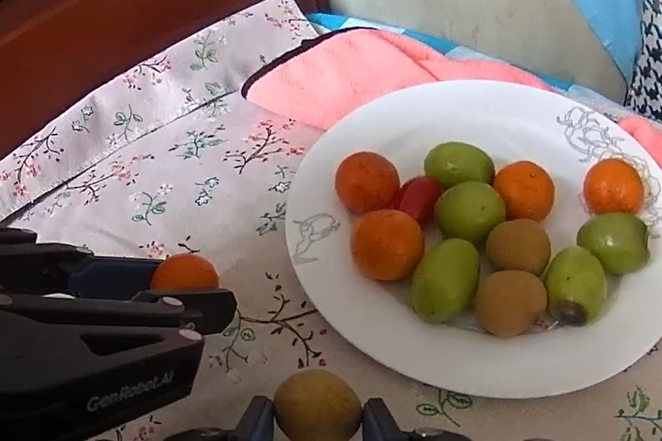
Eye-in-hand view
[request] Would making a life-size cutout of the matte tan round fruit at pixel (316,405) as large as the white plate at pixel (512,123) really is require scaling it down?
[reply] no
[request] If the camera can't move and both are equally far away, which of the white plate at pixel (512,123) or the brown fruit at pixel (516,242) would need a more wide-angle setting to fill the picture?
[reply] the white plate
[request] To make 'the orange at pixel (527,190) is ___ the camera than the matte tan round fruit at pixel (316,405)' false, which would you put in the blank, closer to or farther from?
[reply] closer to
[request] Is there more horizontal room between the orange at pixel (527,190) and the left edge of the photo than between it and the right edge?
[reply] yes
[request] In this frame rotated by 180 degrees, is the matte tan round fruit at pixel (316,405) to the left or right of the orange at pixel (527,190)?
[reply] right
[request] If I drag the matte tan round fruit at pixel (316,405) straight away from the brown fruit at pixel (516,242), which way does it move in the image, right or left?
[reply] left
